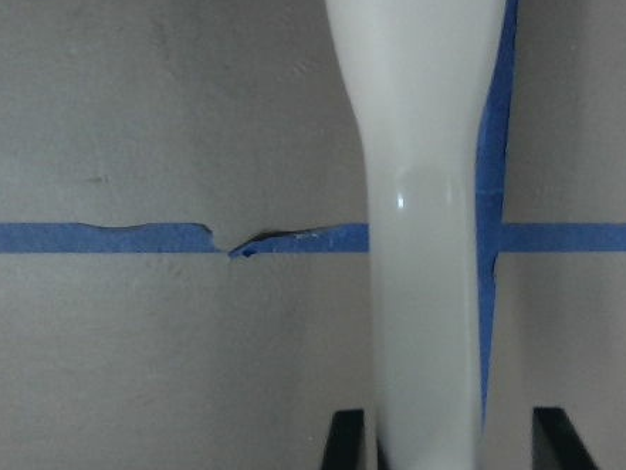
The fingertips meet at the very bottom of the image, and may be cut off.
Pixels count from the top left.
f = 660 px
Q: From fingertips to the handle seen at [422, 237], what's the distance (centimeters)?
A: Roughly 5.9 cm.
